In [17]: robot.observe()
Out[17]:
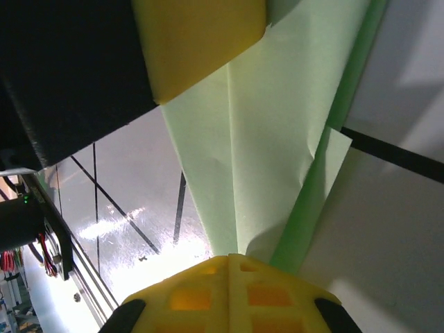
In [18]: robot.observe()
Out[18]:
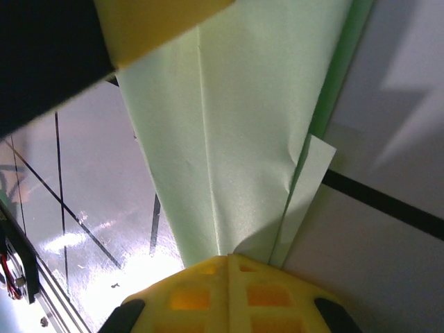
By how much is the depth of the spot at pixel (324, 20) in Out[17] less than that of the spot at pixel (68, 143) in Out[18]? 9.5 centimetres
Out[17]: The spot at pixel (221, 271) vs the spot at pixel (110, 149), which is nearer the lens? the spot at pixel (221, 271)
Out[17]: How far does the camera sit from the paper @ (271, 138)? 8.6 centimetres
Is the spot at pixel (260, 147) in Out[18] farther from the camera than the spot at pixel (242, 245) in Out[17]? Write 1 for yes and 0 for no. 0
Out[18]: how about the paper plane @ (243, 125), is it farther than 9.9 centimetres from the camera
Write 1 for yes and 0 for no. 0
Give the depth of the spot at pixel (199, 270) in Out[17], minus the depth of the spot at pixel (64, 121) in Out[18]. -8.0 centimetres
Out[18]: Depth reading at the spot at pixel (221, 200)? 8.8 centimetres
